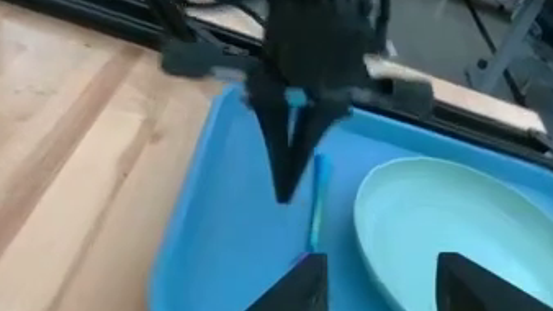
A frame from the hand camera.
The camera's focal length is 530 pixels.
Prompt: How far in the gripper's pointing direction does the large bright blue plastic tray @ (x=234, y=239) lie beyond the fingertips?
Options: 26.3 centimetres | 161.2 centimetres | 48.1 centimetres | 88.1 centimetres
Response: 26.3 centimetres

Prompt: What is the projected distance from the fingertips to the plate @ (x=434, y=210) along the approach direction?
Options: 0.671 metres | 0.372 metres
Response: 0.372 metres

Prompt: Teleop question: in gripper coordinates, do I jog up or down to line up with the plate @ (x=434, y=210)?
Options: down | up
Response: down

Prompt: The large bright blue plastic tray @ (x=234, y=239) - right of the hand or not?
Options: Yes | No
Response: No

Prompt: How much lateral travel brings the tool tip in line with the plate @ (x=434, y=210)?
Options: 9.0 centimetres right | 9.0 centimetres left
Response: 9.0 centimetres right

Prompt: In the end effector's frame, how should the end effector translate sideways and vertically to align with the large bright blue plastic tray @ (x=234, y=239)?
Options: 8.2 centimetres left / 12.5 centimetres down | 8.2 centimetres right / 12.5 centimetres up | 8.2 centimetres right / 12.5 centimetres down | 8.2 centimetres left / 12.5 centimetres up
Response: 8.2 centimetres left / 12.5 centimetres down

